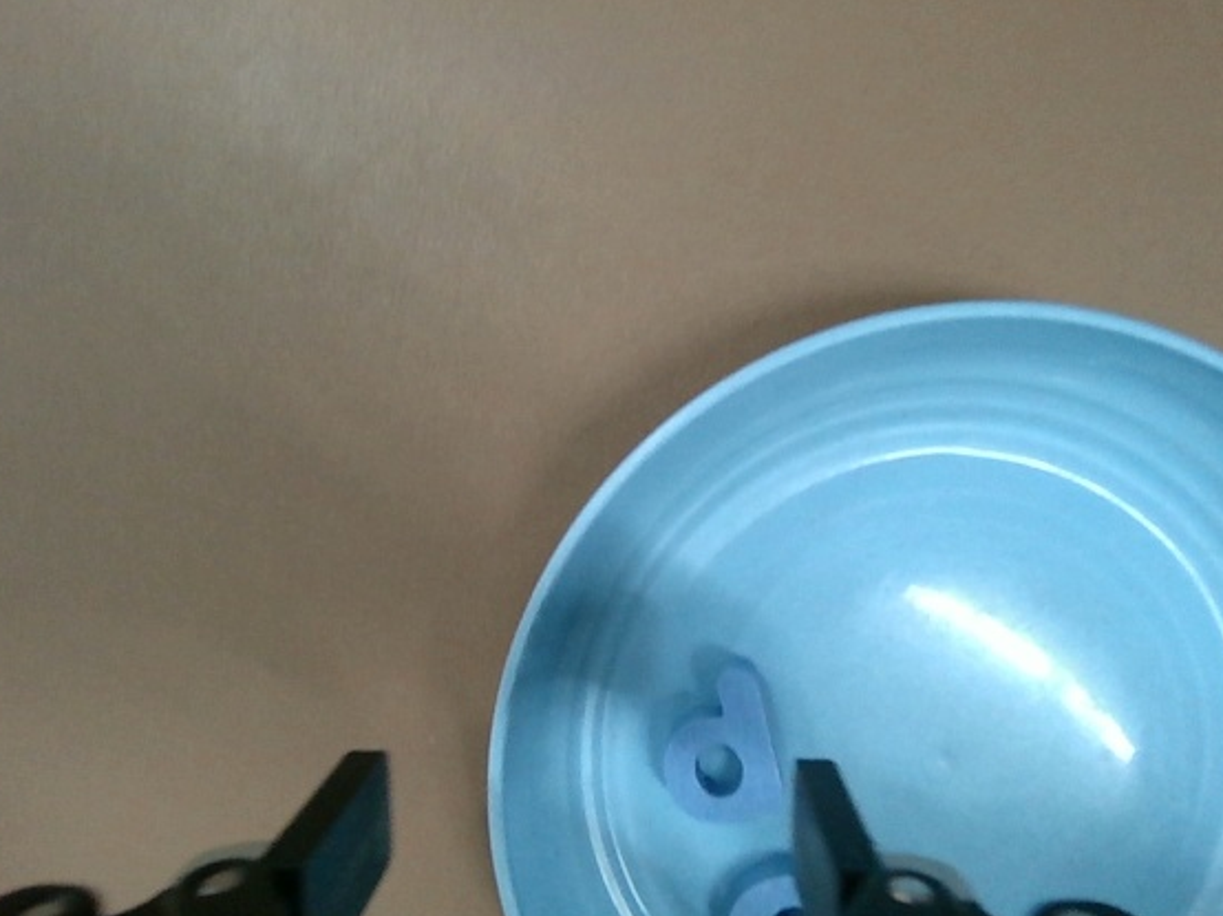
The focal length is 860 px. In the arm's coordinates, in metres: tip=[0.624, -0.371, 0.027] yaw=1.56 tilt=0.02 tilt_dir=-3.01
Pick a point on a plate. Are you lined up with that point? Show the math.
Plate: at (1003, 557)
Where the gripper would land: (598, 762)
Offset right in the picture ≈ 0.090 m
Offset up in the picture ≈ 0.044 m
Picture right, in the arm's axes = (cos(yaw), sin(yaw)) = (cos(1.56), sin(1.56)) = (0.011, 1.000)
Picture up, in the arm's axes = (-sin(yaw), cos(yaw)) = (-1.000, 0.011)
Move = offset right × picture right + offset up × picture up = 0.090 × (0.011, 1.000) + 0.044 × (-1.000, 0.011) = (-0.043, 0.090) m
Goal = tip + move = (0.624, -0.371) + (-0.043, 0.090) = (0.581, -0.281) m
Length of the move = √((-0.043)² + 0.090²) = 0.100 m
Lined up (within 0.02 m)? 0.100 ≥ 0.02, so no
